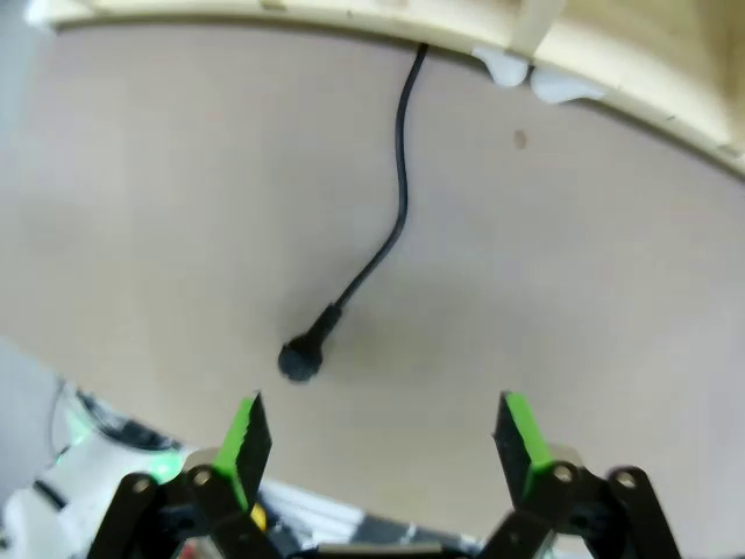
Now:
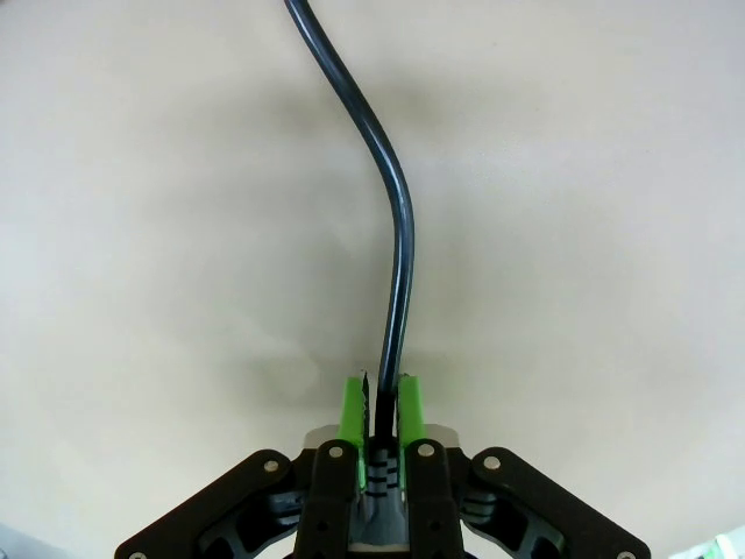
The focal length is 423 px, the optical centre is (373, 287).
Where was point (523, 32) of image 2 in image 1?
[449, 156]
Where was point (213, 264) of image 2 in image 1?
[284, 208]
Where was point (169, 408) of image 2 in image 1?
[223, 273]
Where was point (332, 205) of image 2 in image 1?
[345, 201]
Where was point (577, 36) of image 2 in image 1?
[475, 163]
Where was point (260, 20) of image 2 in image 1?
[346, 116]
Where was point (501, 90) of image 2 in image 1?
[431, 177]
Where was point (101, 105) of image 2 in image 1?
[264, 118]
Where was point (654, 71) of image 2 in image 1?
[511, 187]
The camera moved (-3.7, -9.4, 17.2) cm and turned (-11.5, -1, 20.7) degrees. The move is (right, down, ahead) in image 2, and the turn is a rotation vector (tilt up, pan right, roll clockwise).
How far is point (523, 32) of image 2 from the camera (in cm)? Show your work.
In image 1: (449, 156)
Lens distortion: too large to triangulate
Depth ≈ 12.0 cm
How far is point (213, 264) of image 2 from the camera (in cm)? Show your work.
In image 1: (284, 208)
Lens distortion: too large to triangulate
Depth ≈ 15.4 cm
